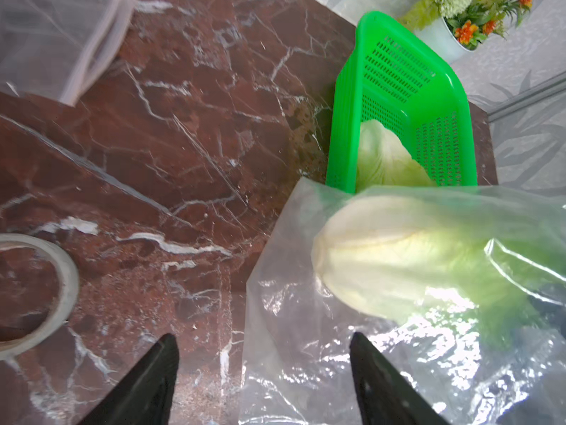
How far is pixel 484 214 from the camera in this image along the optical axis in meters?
0.181

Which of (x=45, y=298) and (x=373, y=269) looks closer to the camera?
(x=373, y=269)

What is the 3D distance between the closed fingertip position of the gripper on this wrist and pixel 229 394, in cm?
23.0

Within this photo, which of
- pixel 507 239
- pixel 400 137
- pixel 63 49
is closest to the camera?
pixel 507 239

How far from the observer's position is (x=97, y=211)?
0.235 metres

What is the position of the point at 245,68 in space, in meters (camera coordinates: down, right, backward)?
(-0.206, -0.059, -0.360)

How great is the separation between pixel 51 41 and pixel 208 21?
200mm

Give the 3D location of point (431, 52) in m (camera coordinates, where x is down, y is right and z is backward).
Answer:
(-0.261, 0.258, -0.437)

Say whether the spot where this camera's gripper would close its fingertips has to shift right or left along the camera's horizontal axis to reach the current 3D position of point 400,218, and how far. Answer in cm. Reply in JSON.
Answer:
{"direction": "right", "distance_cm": 9.1}

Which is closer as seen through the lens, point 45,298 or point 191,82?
point 45,298

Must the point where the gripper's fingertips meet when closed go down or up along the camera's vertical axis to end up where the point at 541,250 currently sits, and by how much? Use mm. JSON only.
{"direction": "up", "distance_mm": 26}

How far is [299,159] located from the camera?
37.7 centimetres

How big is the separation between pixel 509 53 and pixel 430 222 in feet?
2.327

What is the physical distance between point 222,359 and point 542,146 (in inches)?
35.82

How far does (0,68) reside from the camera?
0.670ft

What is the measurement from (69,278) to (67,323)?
44 millimetres

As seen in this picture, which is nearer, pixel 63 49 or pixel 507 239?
pixel 507 239

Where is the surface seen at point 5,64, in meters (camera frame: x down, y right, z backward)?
(-0.133, -0.265, -0.206)

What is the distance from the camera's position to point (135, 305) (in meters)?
0.237

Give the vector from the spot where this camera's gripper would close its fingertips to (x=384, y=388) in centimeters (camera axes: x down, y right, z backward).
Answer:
(-0.3, 3.6, 2.5)

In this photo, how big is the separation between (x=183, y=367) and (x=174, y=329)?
0.125ft

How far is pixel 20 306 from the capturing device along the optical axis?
0.636ft

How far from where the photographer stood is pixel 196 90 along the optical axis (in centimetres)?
31.4

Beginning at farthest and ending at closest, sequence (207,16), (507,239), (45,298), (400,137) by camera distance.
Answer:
(400,137) → (207,16) → (45,298) → (507,239)

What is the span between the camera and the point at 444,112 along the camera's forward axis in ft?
1.578

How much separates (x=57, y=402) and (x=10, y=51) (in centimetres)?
31.1

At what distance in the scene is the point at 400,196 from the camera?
7.44 inches
